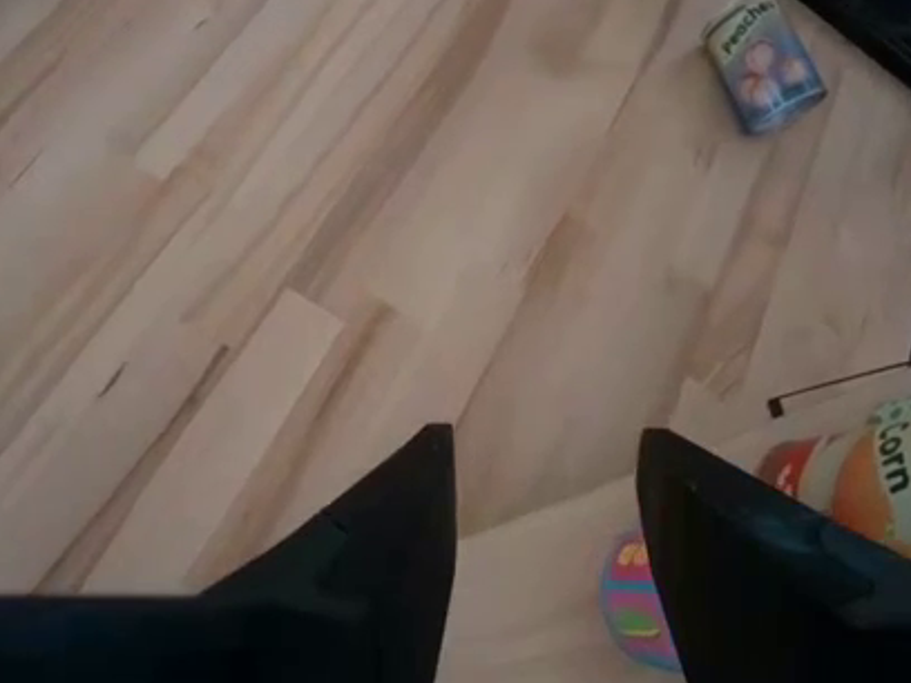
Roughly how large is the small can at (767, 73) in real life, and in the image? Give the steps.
True size ~ 11.6 cm
Opposite edges: (734, 5), (790, 119)
Size in pixels = sqrt((790 - 734)**2 + (119 - 5)**2) = 127 px
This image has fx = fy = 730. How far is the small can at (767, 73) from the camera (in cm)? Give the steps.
Distance = focal length * true size / size in pixels = 730 * 11.6 / 127 = 66.7 cm
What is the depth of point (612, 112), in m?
0.590
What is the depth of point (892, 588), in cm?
6.1
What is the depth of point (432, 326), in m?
0.481
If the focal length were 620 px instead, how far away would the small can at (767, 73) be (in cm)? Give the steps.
Distance = focal length * true size / size in pixels = 620 * 11.6 / 127 = 56.6 cm
